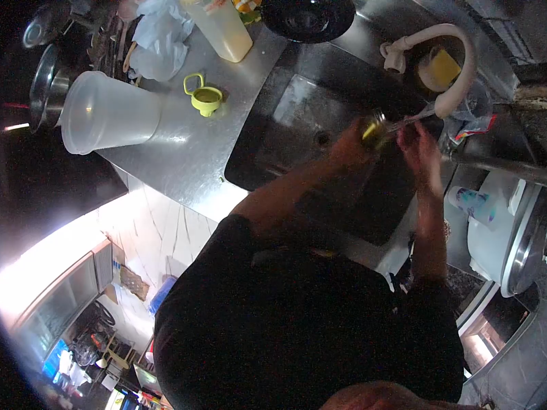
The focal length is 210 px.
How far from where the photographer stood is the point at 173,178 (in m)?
0.498

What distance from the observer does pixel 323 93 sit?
0.725 m

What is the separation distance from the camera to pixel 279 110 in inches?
29.13

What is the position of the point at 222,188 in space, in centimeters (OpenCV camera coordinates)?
(-12.3, -4.0, 49.2)

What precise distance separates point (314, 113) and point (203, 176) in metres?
0.503

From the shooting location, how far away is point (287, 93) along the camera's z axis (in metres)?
0.722

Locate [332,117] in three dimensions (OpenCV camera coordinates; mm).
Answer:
(226, -345, 748)

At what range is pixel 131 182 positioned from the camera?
57.22 inches

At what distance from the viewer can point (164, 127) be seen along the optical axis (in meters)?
0.457

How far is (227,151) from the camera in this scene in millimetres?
465

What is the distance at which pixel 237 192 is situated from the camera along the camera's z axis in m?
0.490

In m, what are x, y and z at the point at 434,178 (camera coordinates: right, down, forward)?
(0.281, -0.046, 0.288)

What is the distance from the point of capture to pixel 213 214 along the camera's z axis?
514mm
